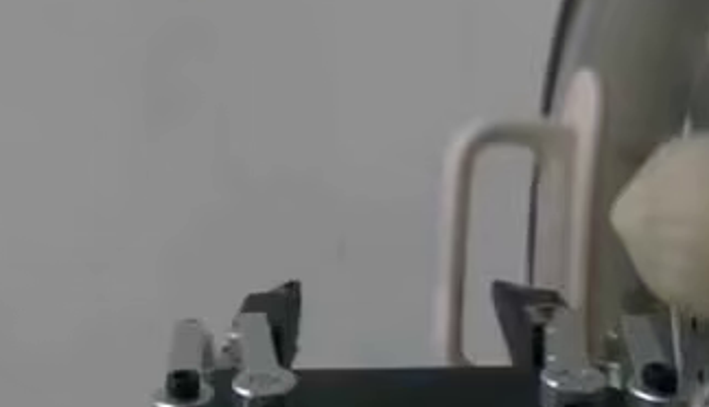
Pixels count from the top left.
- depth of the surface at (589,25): 30.7 cm
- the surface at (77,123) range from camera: 53.5 cm
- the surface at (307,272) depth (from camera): 55.3 cm
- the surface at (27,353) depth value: 57.4 cm
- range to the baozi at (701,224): 26.8 cm
